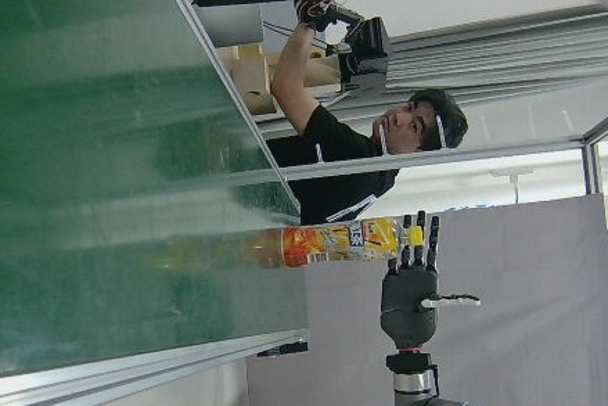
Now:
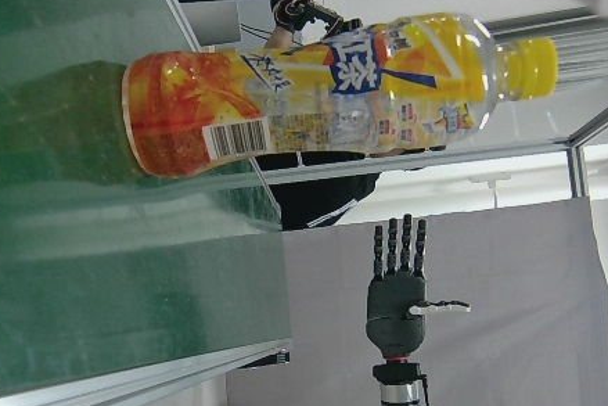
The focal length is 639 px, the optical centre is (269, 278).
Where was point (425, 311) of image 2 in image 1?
[437, 304]
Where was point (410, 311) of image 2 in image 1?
[422, 303]
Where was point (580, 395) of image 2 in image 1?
[590, 387]
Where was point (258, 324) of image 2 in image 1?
[275, 314]
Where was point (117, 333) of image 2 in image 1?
[153, 317]
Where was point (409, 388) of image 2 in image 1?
[420, 378]
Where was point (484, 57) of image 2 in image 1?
moved
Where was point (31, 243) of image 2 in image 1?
[91, 245]
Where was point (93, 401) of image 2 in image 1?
[136, 371]
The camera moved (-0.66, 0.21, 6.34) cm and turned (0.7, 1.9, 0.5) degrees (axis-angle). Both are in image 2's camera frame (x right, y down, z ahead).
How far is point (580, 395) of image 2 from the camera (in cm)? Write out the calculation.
Same point in image 1: (590, 387)
Lens distortion: small
With the camera's turn undone = (590, 387) rotated by (-0.7, -1.9, -0.5) degrees = (565, 391)
Shift in x = 565 − 580 = -15 px
Pixels from centre = 565 − 269 = 296 px
Depth = (focal length × move right − pixels from centre × move ahead) ÷ shift = (639 × (-0.66) − 296 × 6.34) ÷ (-15) = (-421.74 − 1876.64) ÷ (-15) = -2298.38 ÷ (-15) = 153.2 cm
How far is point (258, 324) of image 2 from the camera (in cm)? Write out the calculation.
Same point in image 1: (275, 314)
Lens distortion: small
With the camera's turn undone = (275, 314) rotated by (-0.7, -1.9, -0.5) degrees = (254, 322)
Shift in x = 254 − 258 = -4 px, too small to triangulate
Depth ≈ 82.9 cm
